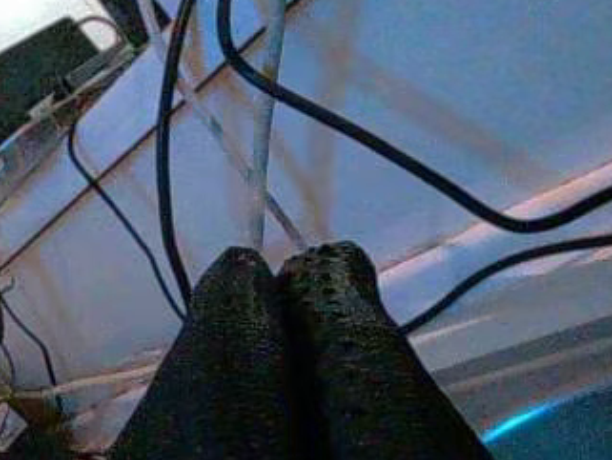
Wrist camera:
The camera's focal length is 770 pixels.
Pick the farther one: the spot at pixel [46, 428] or the spot at pixel [105, 210].
1) the spot at pixel [46, 428]
2) the spot at pixel [105, 210]
1)
Find the depth of the spot at pixel [448, 428].
1) 11.4 cm
2) 2.3 cm
3) 3.9 cm
4) 6.6 cm
4)
how far away is the spot at pixel [340, 86] from the camera in this shot
1) 39.7 cm
2) 9.5 cm
3) 4.6 cm
4) 19.4 cm
1)
What depth would a depth sensor at the camera report for the spot at pixel [326, 367]?
1) 7.2 cm
2) 14.1 cm
3) 27.6 cm
1)
